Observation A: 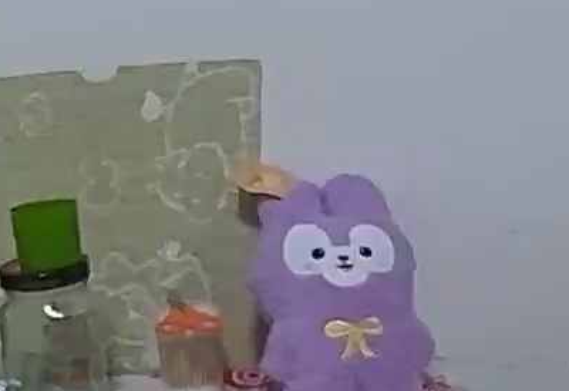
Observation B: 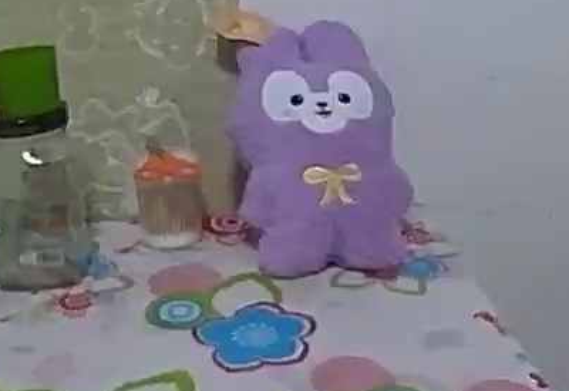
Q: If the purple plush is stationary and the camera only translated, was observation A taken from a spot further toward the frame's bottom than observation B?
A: no
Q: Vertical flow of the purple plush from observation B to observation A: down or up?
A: down
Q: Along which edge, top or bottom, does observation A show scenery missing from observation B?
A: top
